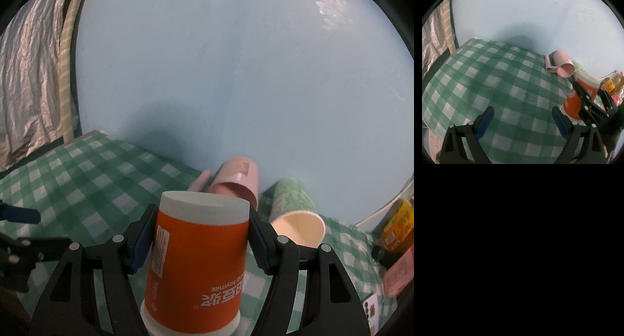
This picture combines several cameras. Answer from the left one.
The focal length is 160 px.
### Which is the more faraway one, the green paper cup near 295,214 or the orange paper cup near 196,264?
the green paper cup

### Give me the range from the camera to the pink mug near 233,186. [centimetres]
21.3 centimetres

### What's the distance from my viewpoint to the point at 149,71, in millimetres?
277 millimetres

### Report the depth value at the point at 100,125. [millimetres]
405 millimetres

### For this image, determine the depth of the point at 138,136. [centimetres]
36.1 centimetres

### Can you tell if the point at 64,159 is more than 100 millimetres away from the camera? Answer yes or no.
yes

